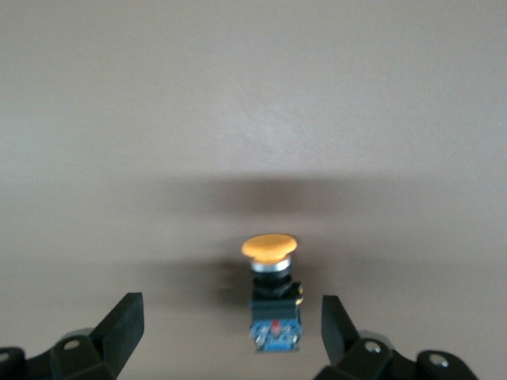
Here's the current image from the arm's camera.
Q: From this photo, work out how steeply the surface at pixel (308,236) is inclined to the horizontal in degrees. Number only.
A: 0
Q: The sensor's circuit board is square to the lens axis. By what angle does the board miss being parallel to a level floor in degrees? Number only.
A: 7
